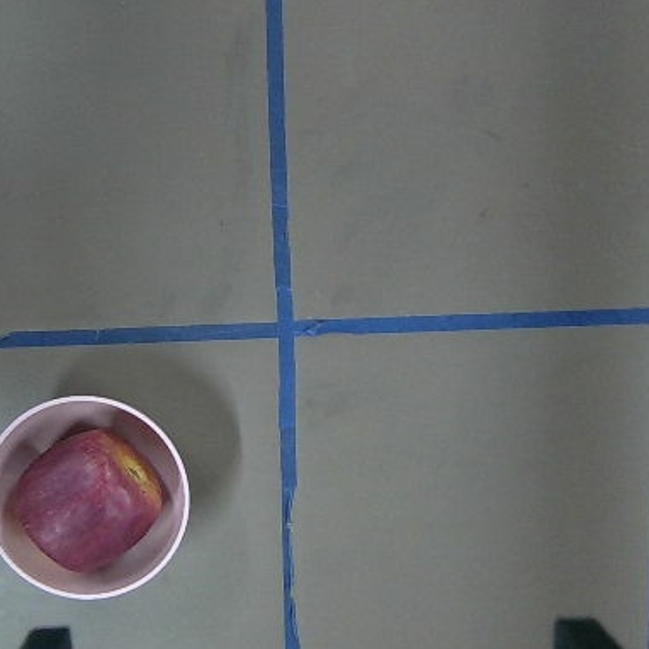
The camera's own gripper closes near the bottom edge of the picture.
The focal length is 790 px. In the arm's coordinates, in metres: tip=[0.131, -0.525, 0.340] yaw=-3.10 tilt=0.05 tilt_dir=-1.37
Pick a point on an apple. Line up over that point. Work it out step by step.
Apple: at (85, 500)
Going straight down, the gripper lands at: (278, 420)
Offset right in the picture ≈ -0.114 m
Offset up in the picture ≈ -0.037 m
Picture right, in the arm's axes = (cos(yaw), sin(yaw)) = (cos(-3.10), sin(-3.10)) = (-0.999, -0.042)
Picture up, in the arm's axes = (-sin(yaw), cos(yaw)) = (0.042, -0.999)
Move = offset right × picture right + offset up × picture up = -0.114 × (-0.999, -0.042) + (-0.037) × (0.042, -0.999) = (0.112, 0.042) m
New position = tip + move = (0.131, -0.525) + (0.112, 0.042) = (0.243, -0.483) m
Length of the move = √(0.112² + 0.042²) = 0.120 m
Already lined up (within 0.02 m)? 0.120 ≥ 0.02, so no
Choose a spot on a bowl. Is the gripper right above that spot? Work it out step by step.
Bowl: at (55, 418)
Going straight down, the gripper lands at: (278, 420)
Offset right in the picture ≈ -0.138 m
Offset up in the picture ≈ 0.007 m
Picture right, in the arm's axes = (cos(yaw), sin(yaw)) = (cos(-3.10), sin(-3.10)) = (-0.999, -0.042)
Picture up, in the arm's axes = (-sin(yaw), cos(yaw)) = (0.042, -0.999)
Move = offset right × picture right + offset up × picture up = -0.138 × (-0.999, -0.042) + 0.007 × (0.042, -0.999) = (0.138, -0.001) m
New position = tip + move = (0.131, -0.525) + (0.138, -0.001) = (0.269, -0.526) m
Length of the move = √(0.138² + (-0.001)²) = 0.138 m
Lined up (within 0.02 m)? 0.138 ≥ 0.02, so no
